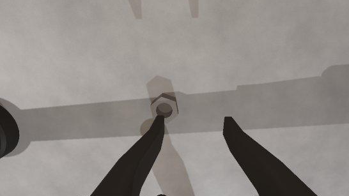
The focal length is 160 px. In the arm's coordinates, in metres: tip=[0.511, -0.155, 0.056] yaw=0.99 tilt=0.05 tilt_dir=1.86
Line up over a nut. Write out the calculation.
Nut: pixel (167, 99)
Where the gripper would land: (188, 99)
Gap right in the picture: about -0.029 m
Gap up in the picture: about 0.005 m
Picture right, in the arm's axes = (cos(yaw), sin(yaw)) = (cos(0.99), sin(0.99)) = (0.549, 0.836)
Picture up, in the arm's axes = (-sin(yaw), cos(yaw)) = (-0.836, 0.549)
Move = gap right * picture right + gap up * picture up = -0.029 * (0.549, 0.836) + 0.005 * (-0.836, 0.549) = (-0.020, -0.021) m
New position = tip + move = (0.511, -0.155) + (-0.020, -0.021) = (0.491, -0.176) m
Distance to move = sqrt((-0.020)^2 + (-0.021)^2) = 0.029 m
Lined up to begin with (within 0.02 m)? 0.029 >= 0.02, so no
